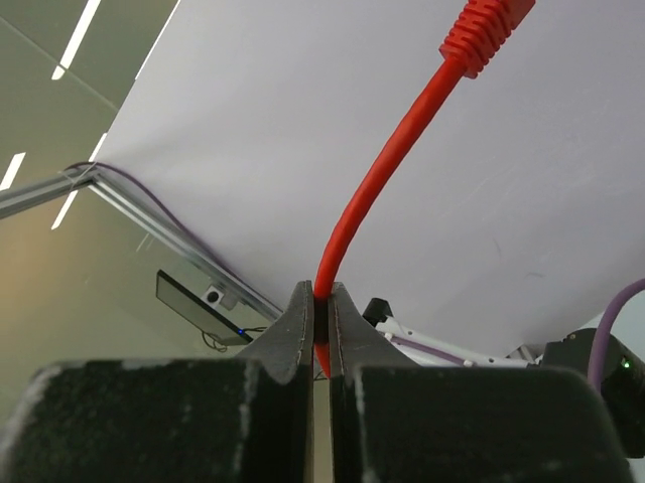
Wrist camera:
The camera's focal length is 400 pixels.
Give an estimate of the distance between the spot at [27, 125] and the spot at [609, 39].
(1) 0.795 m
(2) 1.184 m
2
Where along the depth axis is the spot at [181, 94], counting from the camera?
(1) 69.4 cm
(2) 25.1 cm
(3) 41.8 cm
1
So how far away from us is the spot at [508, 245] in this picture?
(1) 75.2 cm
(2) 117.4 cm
1
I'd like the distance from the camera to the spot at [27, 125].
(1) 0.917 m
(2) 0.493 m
1
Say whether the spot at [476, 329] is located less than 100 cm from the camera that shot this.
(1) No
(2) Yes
2
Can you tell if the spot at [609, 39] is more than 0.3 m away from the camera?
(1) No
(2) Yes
2
